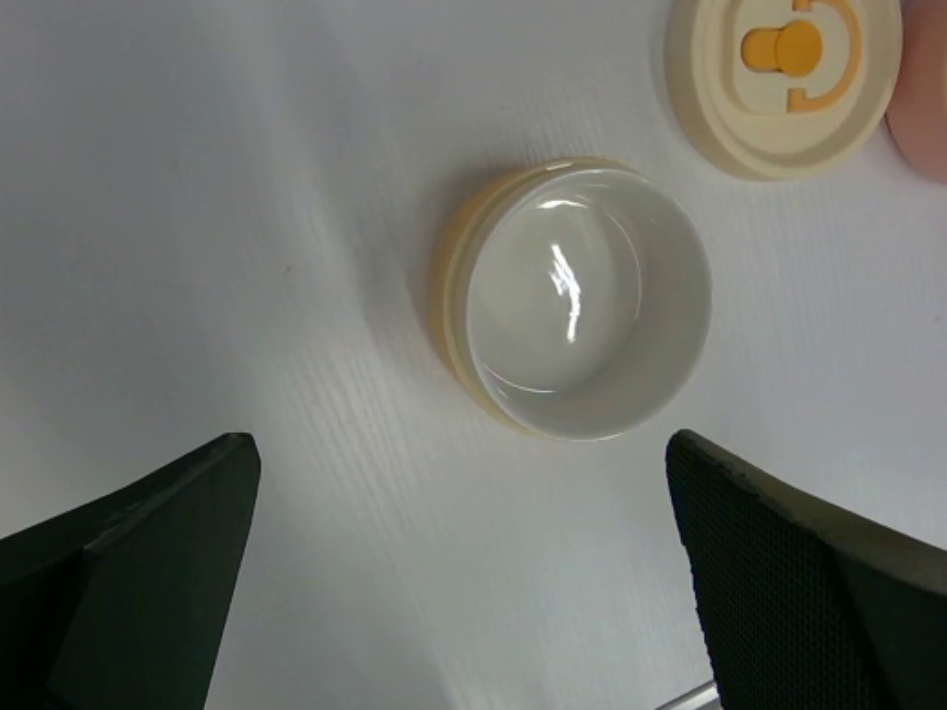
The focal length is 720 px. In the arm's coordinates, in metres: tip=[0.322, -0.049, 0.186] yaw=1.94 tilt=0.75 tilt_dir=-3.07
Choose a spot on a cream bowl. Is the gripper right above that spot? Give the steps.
Cream bowl: pixel (570, 292)
Going straight down, the gripper lands at: (357, 343)
Offset right in the image ~ 0.095 m
Offset up in the image ~ 0.021 m
Image right, in the arm's axes = (cos(yaw), sin(yaw)) = (cos(1.94), sin(1.94)) = (-0.361, 0.933)
Image up, in the arm's axes = (-sin(yaw), cos(yaw)) = (-0.933, -0.361)
Move = offset right * image right + offset up * image up = 0.095 * (-0.361, 0.933) + 0.021 * (-0.933, -0.361) = (-0.054, 0.081) m
Goal = tip + move = (0.322, -0.049) + (-0.054, 0.081) = (0.268, 0.032) m
Distance to move = sqrt((-0.054)**2 + 0.081**2) = 0.097 m
Lined up (within 0.02 m)? 0.097 >= 0.02, so no
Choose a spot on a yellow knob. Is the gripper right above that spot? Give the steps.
Yellow knob: pixel (792, 48)
Going straight down, the gripper lands at: (357, 343)
Offset right in the image ~ 0.198 m
Offset up in the image ~ 0.130 m
Image right, in the arm's axes = (cos(yaw), sin(yaw)) = (cos(1.94), sin(1.94)) = (-0.361, 0.933)
Image up, in the arm's axes = (-sin(yaw), cos(yaw)) = (-0.933, -0.361)
Move = offset right * image right + offset up * image up = 0.198 * (-0.361, 0.933) + 0.130 * (-0.933, -0.361) = (-0.193, 0.138) m
Goal = tip + move = (0.322, -0.049) + (-0.193, 0.138) = (0.129, 0.089) m
Distance to move = sqrt((-0.193)**2 + 0.138**2) = 0.237 m
Lined up (within 0.02 m)? 0.237 >= 0.02, so no
